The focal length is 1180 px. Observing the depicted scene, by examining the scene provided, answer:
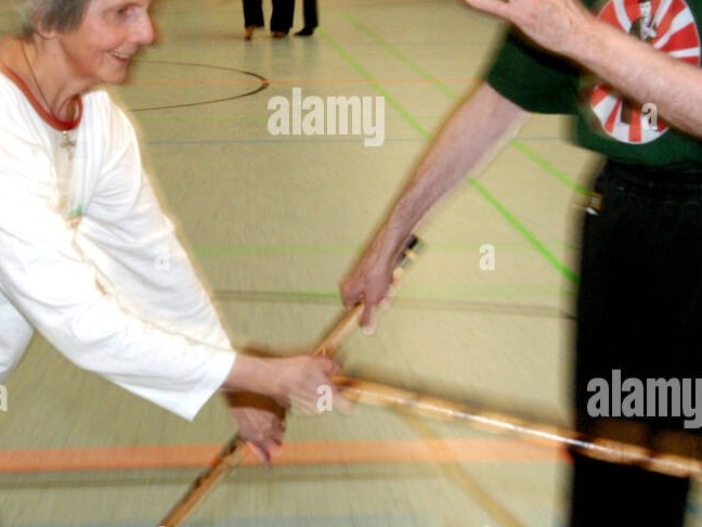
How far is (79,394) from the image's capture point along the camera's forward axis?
407 centimetres

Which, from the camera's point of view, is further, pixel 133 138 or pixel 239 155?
pixel 239 155

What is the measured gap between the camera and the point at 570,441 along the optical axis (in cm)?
208

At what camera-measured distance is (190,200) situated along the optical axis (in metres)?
6.58

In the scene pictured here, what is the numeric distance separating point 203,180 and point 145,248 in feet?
15.6

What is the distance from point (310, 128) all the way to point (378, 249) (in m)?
6.10

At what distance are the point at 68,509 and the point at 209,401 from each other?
0.93 meters

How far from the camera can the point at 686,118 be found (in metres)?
1.71

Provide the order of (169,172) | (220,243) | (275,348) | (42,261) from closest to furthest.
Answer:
(42,261) → (275,348) → (220,243) → (169,172)

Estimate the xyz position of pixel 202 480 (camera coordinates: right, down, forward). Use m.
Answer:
(-0.33, 0.47, 2.63)

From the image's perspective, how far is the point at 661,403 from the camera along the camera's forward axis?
2.02m

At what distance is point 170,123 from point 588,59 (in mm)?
7323

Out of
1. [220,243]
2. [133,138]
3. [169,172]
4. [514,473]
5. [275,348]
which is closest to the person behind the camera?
[133,138]

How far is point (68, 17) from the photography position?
1.97 m

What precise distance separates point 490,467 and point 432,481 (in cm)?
20

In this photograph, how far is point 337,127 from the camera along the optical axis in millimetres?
8565

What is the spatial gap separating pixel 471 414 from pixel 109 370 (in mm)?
691

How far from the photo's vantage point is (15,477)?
3.43 meters

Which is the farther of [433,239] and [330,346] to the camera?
[433,239]

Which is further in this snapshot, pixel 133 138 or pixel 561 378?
pixel 561 378

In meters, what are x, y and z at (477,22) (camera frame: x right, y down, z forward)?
(1.79, -3.40, 16.57)

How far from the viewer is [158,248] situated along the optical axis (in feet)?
7.64

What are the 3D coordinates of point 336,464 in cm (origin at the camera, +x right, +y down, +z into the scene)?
(-4, 59, 357)
